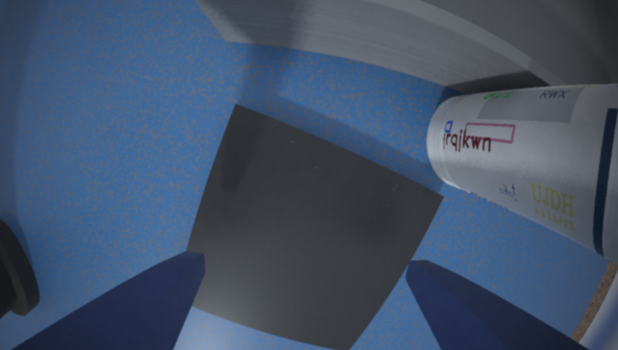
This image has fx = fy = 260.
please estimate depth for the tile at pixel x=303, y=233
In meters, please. 0.115 meters
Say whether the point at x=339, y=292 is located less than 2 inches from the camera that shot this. no
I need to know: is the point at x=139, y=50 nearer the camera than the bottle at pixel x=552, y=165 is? no
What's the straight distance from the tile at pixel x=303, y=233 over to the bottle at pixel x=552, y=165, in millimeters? 99 millimeters
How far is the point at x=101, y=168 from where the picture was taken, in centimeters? 10.7 centimeters
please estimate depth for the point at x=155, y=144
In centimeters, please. 10.8 centimeters
